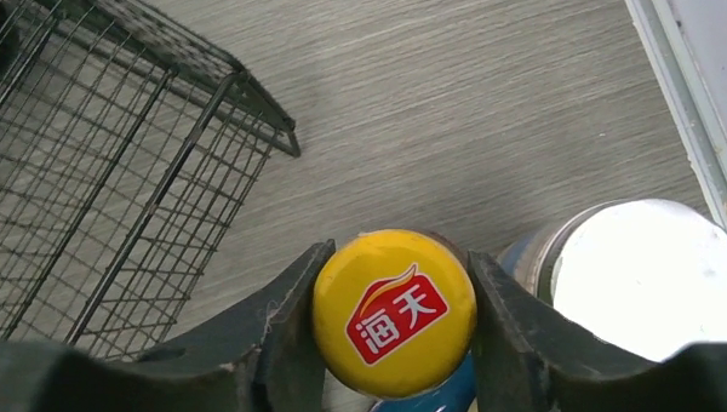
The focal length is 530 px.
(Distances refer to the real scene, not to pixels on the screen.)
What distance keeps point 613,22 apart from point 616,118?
0.193 feet

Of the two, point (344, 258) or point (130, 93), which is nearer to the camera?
point (344, 258)

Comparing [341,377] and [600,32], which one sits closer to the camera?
[341,377]

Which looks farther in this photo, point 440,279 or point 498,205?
point 498,205

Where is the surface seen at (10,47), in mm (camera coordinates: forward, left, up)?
(292, 185, 84)

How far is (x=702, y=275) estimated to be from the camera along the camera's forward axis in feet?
0.428

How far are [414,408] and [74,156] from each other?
0.244 metres

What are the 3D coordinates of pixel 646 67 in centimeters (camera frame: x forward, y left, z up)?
(28.8, -16.4, 8.1)

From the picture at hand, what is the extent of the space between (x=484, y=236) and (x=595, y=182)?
0.070 m

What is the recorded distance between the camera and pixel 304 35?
0.317m

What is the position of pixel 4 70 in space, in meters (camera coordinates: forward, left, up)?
(0.296, 0.191, 0.072)

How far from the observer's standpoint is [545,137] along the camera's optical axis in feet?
0.950

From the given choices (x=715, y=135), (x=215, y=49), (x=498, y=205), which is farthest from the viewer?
(x=715, y=135)

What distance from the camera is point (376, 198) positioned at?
29.7cm

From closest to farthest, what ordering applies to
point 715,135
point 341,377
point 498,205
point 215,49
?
point 341,377 → point 215,49 → point 498,205 → point 715,135

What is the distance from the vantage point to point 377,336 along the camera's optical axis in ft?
0.328

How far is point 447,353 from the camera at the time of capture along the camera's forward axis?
0.313 ft

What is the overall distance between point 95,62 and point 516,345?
33.3cm

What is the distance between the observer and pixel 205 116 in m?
0.193

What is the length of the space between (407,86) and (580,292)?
19.6cm

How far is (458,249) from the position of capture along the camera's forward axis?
28.7cm

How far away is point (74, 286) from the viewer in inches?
12.28

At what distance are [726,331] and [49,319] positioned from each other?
32.8 cm
